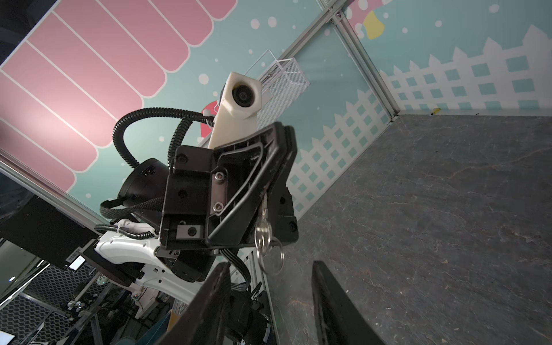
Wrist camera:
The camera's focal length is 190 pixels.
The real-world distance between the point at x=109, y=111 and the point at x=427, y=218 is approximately 885 mm.
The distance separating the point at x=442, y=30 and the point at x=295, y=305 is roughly 715 mm.
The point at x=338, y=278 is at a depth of 457 mm.
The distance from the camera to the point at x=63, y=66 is 548 mm.
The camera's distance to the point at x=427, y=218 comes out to 404 mm.
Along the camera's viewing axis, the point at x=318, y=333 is 85 mm out.
